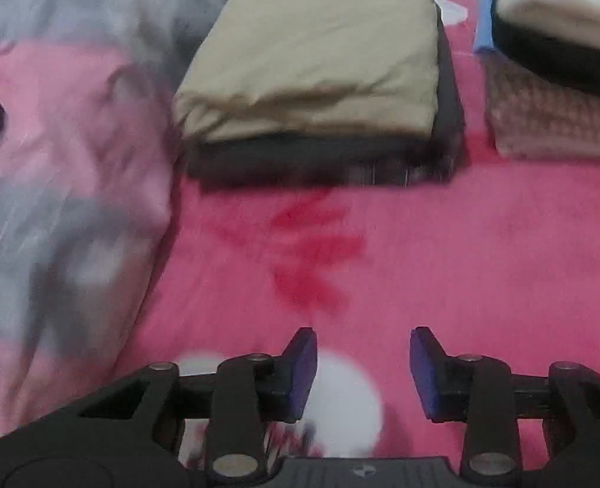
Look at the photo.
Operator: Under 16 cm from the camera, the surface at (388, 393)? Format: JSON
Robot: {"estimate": false}
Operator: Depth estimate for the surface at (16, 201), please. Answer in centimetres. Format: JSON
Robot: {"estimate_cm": 32.3}
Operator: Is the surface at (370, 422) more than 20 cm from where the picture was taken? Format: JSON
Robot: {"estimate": true}
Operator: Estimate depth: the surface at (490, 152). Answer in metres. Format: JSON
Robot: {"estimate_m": 0.380}
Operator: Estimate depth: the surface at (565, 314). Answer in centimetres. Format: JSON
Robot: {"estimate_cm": 27.4}
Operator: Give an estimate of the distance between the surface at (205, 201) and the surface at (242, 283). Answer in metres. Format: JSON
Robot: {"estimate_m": 0.115}
